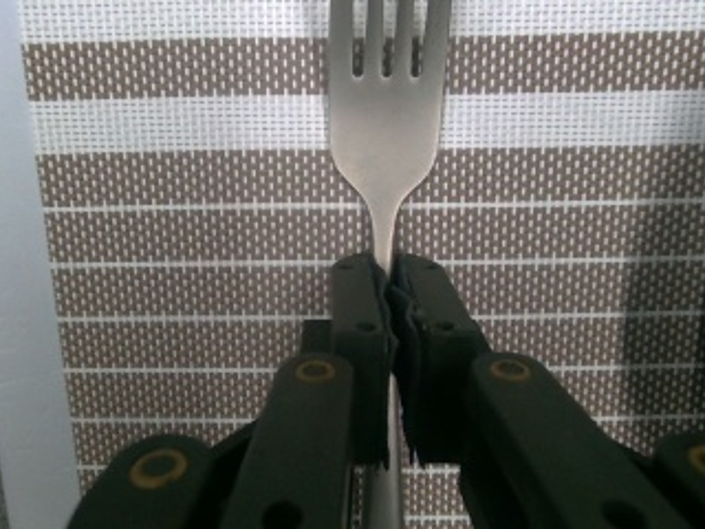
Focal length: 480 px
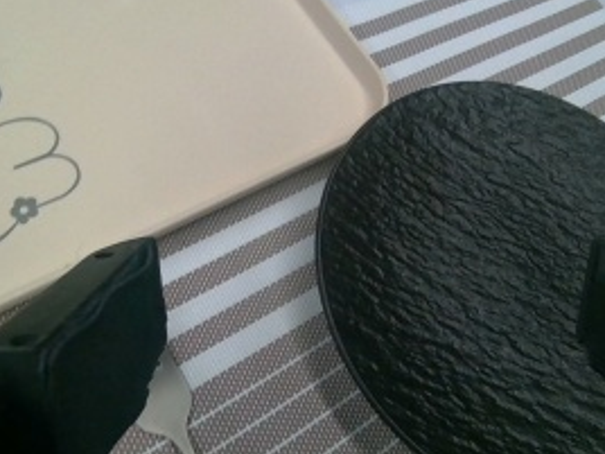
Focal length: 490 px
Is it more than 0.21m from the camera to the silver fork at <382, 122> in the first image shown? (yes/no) No
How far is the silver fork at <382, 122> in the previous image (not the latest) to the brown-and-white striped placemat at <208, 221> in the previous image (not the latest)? 0.04m
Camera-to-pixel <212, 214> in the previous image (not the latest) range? 0.11m
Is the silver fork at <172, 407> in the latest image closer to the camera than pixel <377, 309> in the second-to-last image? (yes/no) No
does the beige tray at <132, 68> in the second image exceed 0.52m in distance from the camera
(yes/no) No
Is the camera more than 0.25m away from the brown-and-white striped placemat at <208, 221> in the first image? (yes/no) No
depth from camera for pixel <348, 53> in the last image 0.28m
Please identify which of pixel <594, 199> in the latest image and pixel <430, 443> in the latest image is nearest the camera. Pixel <430, 443> in the latest image
